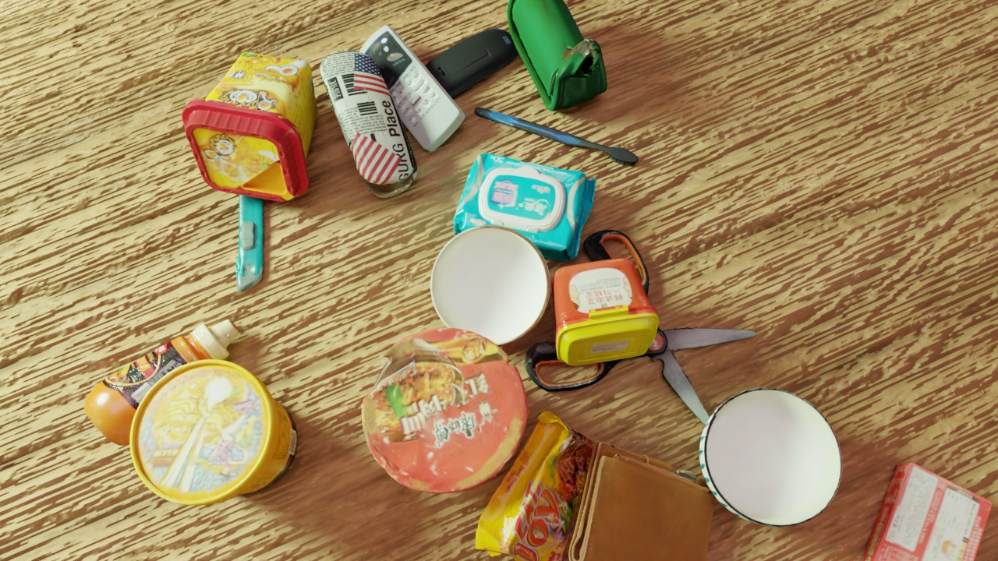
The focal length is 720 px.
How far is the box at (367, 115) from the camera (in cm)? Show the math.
Endpoints: (340, 51), (397, 195)
Physical size ≈ 16.1 cm
Apparent size = √((397 - 340)² + (195 - 51)²) = 155 px
Distance = focal length × physical size / apparent size = 720 × 16.1 / 155 = 74.8 cm
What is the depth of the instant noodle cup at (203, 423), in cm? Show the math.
Endpoints: (129, 434), (296, 433)
Physical size ≈ 14.9 cm
Apparent size = √((296 - 129)² + (434 - 433)²) = 167 px
Distance = focal length × physical size / apparent size = 720 × 14.9 / 167 = 64.2 cm
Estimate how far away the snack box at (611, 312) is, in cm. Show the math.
Endpoints: (605, 259), (605, 361)
Physical size ≈ 9.4 cm
Apparent size = 361 - 259 = 102 px
Distance = focal length × physical size / apparent size = 720 × 9.4 / 102 = 66.4 cm
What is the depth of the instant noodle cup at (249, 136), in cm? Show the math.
Endpoints: (249, 52), (249, 196)
Physical size ≈ 15.0 cm
Apparent size = 196 - 52 = 144 px
Distance = focal length × physical size / apparent size = 720 × 15.0 / 144 = 75.0 cm
